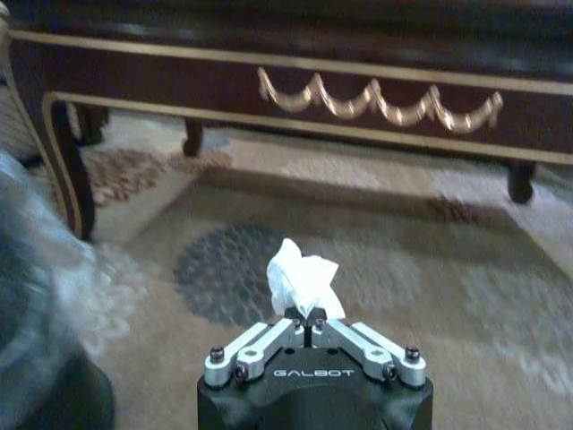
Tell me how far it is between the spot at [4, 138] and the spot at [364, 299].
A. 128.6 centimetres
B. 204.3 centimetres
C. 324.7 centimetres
A.
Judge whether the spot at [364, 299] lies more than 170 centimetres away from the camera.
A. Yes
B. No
B.
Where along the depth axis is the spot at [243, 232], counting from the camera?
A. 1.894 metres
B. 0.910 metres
B.
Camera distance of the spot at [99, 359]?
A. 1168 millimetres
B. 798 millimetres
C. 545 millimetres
C.
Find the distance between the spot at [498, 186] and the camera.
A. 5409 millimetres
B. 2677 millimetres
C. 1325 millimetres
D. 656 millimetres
C.
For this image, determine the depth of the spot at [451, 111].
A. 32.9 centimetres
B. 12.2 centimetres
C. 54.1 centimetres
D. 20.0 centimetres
C.
